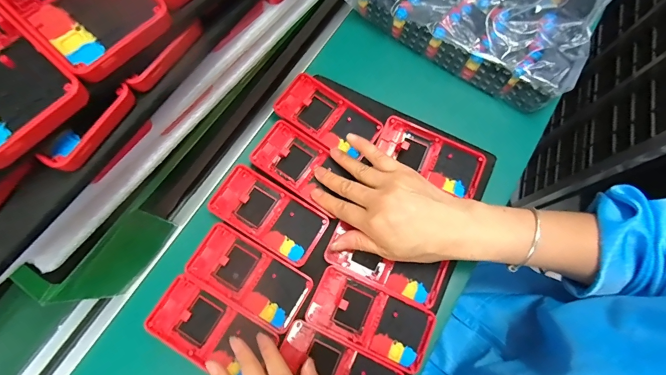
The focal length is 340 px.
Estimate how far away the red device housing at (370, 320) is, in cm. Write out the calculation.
Opposite edges: (314, 294), (427, 346)
Physical size ≈ 12.6 cm
Apparent size = √((427 - 314)² + (346 - 294)²) = 124 px
Distance = focal length × physical size / apparent size = 340 × 12.6 / 124 = 34.5 cm
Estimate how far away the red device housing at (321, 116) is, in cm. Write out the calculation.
Opposite edges: (291, 82), (375, 139)
Physical size ≈ 12.0 cm
Apparent size = √((375 - 291)² + (139 - 82)²) = 102 px
Distance = focal length × physical size / apparent size = 340 × 12.0 / 102 = 40.0 cm
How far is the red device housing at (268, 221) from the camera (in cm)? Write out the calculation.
Opposite edges: (221, 185), (316, 245)
Physical size ≈ 12.4 cm
Apparent size = √((316 - 221)² + (245 - 185)²) = 112 px
Distance = focal length × physical size / apparent size = 340 × 12.4 / 112 = 37.6 cm
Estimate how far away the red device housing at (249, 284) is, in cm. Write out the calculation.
Opposite edges: (200, 243), (299, 308)
Physical size ≈ 12.2 cm
Apparent size = √((299 - 200)² + (308 - 243)²) = 118 px
Distance = focal length × physical size / apparent size = 340 × 12.2 / 118 = 35.2 cm
